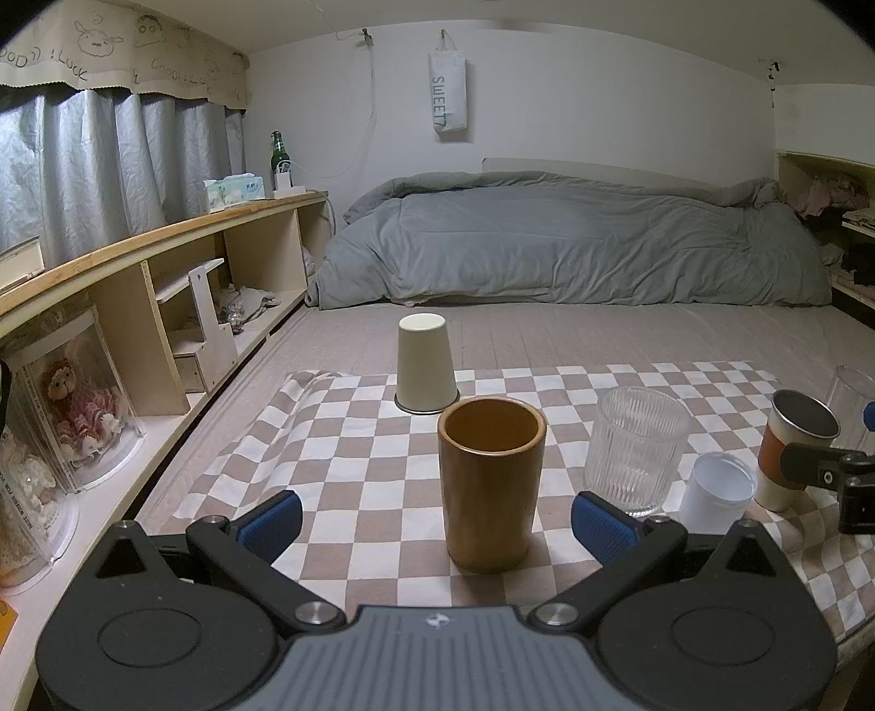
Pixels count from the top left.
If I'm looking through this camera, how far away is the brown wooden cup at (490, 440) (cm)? I'd estimate 29.5 centimeters.
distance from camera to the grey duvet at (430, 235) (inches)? Maybe 41.5 inches.
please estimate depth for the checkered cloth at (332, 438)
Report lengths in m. 0.454 meters or so.
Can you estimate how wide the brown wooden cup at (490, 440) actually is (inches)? Best guess: 2.6 inches.
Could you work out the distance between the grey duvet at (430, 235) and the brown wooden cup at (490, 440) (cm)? Just about 89.7 centimeters.
